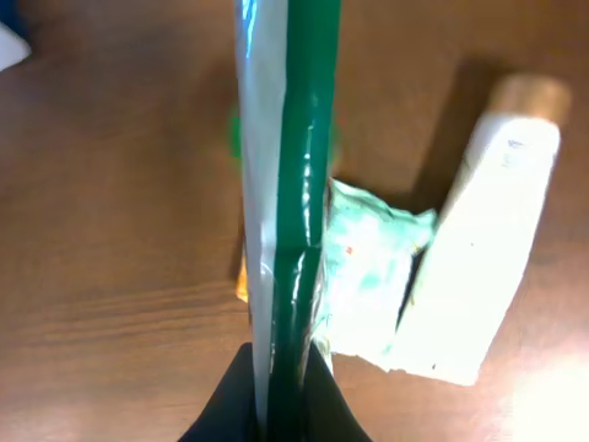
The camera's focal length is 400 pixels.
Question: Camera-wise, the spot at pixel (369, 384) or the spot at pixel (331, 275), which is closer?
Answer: The spot at pixel (331, 275)

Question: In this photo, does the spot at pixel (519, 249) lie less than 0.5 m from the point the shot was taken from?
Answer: Yes

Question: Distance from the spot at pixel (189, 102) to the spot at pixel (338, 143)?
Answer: 0.136 m

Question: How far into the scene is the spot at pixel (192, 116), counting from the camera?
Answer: 0.346 m

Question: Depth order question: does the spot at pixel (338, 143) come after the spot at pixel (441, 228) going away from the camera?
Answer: Yes

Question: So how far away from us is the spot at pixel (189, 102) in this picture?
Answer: 0.347 m

